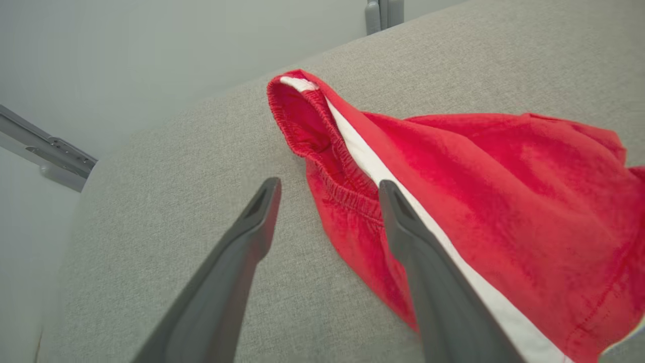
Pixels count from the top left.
Depth difference? the surface at 322,38 vs. the surface at 501,199.
=> approx. 20.9 inches
If you measured from the camera, would the garment near 479,191 or the surface at 593,62 be closer?
=> the garment near 479,191
Say the depth of the surface at 195,164.
=> approx. 11.3 inches
Report the depth value at the surface at 235,243.
=> approx. 2.8 inches
How long would a straight line from the surface at 322,38 to the surface at 313,69 be?
=> approx. 16.3 inches
What's the camera depth reading for the surface at 313,69?
=> approx. 13.3 inches
Calculate the distance from the surface at 576,56 to the garment near 479,191.
=> approx. 8.9 inches
how far is the surface at 235,243 from the surface at 593,62 in real life
=> approx. 14.5 inches
